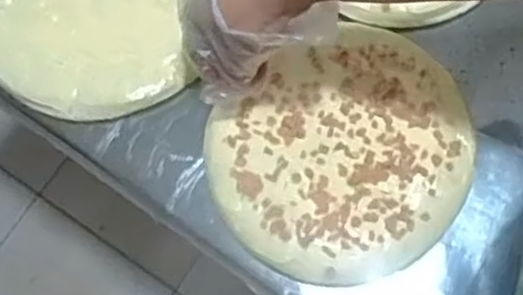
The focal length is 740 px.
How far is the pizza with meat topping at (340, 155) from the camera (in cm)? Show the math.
Edge pixels: (204, 154), (477, 154)
Physical size ≈ 20.7 cm
Size in the image = 477 - 204 = 273 px
Depth = focal length * physical size / size in the image = 740 * 20.7 / 273 = 56.1 cm
